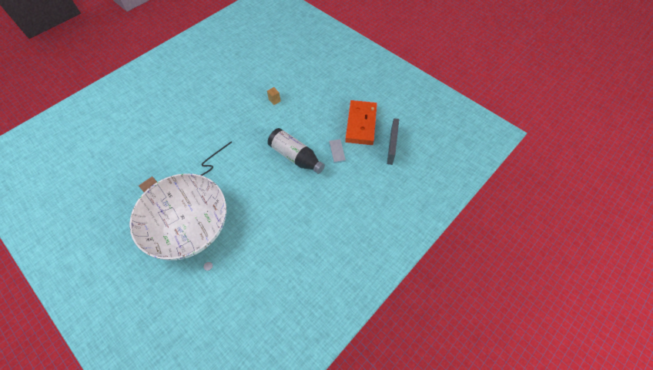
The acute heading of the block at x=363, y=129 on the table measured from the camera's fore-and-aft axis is 8°.
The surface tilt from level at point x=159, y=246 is 42°.
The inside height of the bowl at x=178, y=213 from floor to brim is 6cm.
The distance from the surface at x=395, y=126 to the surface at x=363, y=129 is 9cm.
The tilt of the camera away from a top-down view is 30°.
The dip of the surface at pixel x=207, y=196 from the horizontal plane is 43°.
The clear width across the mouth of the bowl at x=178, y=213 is 21cm.
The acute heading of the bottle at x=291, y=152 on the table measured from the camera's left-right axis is 39°.
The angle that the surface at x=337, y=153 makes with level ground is 0°.
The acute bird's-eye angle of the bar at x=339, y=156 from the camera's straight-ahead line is 10°.
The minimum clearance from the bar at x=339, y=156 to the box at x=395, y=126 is 11cm.
